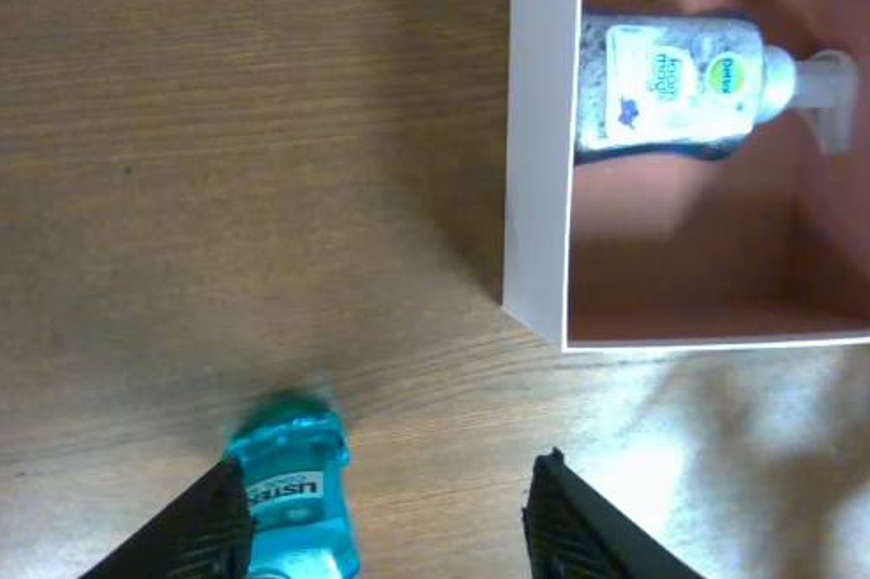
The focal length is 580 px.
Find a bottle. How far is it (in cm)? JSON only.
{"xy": [683, 82], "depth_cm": 29.4}
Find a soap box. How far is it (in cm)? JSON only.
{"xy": [763, 248], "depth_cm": 36.4}
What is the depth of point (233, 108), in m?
0.318
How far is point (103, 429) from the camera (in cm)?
34.1
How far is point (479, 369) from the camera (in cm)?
36.0
